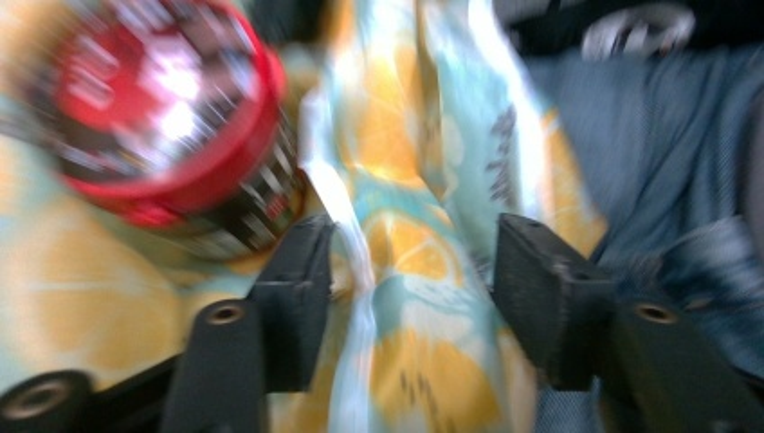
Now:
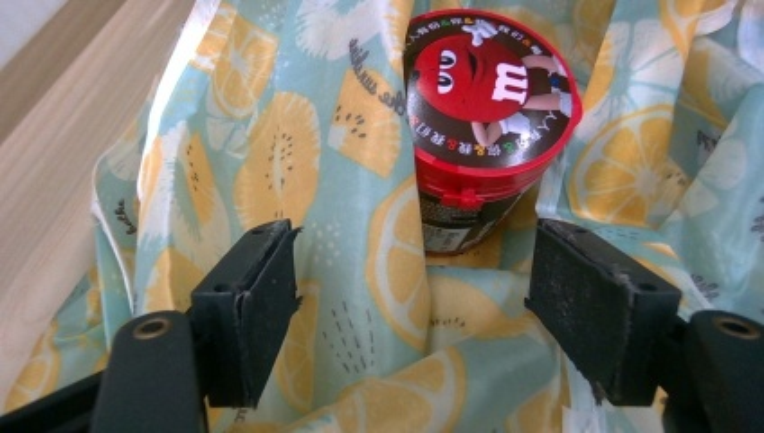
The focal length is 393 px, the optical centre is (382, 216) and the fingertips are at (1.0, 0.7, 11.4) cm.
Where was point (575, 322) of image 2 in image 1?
[192, 341]
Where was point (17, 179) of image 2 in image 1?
out of view
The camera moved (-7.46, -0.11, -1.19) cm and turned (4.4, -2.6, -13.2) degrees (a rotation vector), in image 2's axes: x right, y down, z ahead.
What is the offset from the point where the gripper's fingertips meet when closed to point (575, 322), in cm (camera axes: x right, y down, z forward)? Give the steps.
Same point in image 1: (192, 341)
Lens distortion: small
Without the rotation = (192, 341) rotated by (-4.4, 2.6, 13.2) degrees = (183, 326)
Shift in x = 183 - 575 = -392 px
Pixels from centre = 183 - 382 = -199 px
Depth = (focal length * move right - pixels from centre * move ahead) / shift = (393 * (-7.46) - (-199) * (-1.19)) / (-392) = (-2931.78 - 236.81) / (-392) = -3168.59 / (-392) = 8.1 cm
Right of the camera = (x - centre x) * depth / focal length = (575 - 382) * 8.1 / 393 = 4.0 cm
Down from the camera = (y - centre y) * depth / focal length = (322 - 216) * 8.1 / 393 = 2.2 cm
Offset = (right, down, depth) - fingertips = (4.0, 2.2, 8.1) - (1.0, 0.7, 11.4) = (3.0, 1.5, -3.3) cm
Between the fingers? maybe
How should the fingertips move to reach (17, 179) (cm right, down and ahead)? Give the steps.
Same point in image 1: out of view, so can't triangulate
Estimated depth ~ 17.4 cm
Right of the camera ~ -16.4 cm
Down from the camera ~ -1.7 cm
Offset = (right, down, depth) - fingertips = (-16.4, -1.7, 17.4) - (1.0, 0.7, 11.4) = (-17.4, -2.4, 6.0) cm
Between the fingers? no
